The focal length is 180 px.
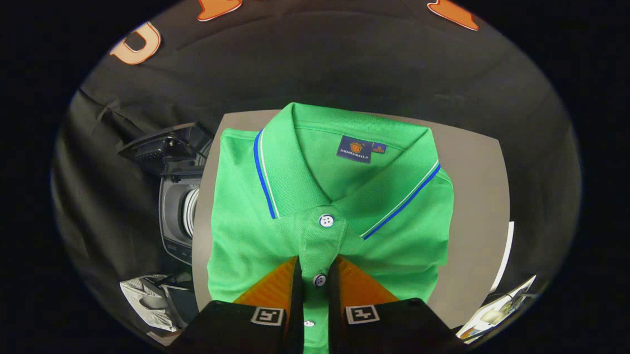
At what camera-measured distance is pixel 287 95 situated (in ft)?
2.172

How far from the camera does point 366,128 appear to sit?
0.170 metres

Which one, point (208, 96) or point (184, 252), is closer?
point (184, 252)

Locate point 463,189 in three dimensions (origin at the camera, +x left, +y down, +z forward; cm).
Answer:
(-17.2, 1.3, 16.1)

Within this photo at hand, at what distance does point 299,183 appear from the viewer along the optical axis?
0.153 metres

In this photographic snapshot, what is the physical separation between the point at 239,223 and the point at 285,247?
50 mm

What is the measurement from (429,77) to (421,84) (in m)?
0.054

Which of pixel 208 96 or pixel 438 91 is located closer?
pixel 438 91

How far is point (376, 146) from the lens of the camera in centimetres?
16.5

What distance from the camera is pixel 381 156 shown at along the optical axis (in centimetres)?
16.3

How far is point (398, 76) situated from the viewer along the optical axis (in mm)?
504

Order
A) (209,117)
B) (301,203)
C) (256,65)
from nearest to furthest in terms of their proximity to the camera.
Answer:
(301,203)
(256,65)
(209,117)

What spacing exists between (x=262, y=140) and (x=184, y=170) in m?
0.479

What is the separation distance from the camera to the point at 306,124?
17.5cm

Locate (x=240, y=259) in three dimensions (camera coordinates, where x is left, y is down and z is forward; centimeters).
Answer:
(6.8, 8.4, 14.0)

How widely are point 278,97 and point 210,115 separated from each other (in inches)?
15.72

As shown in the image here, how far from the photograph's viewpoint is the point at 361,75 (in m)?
0.531

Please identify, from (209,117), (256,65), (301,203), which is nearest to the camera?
(301,203)

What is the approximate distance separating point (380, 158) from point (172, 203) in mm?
618

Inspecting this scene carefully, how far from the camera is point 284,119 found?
0.169m

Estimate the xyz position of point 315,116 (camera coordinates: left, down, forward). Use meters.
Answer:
(0.000, -0.070, 0.177)

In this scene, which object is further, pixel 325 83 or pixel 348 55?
pixel 325 83

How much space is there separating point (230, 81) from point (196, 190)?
18.72 inches
